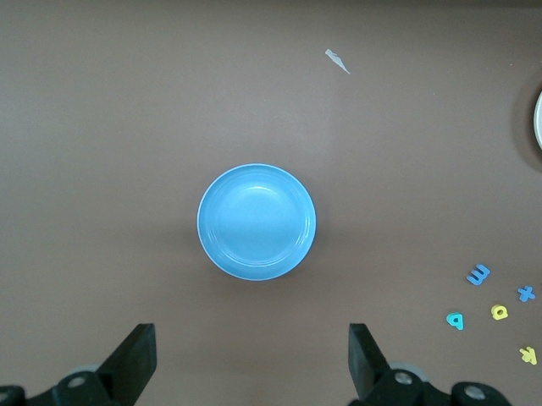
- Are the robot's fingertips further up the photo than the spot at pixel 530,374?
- yes
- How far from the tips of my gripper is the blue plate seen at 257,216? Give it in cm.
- 39.9 cm
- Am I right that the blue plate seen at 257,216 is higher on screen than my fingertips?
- yes
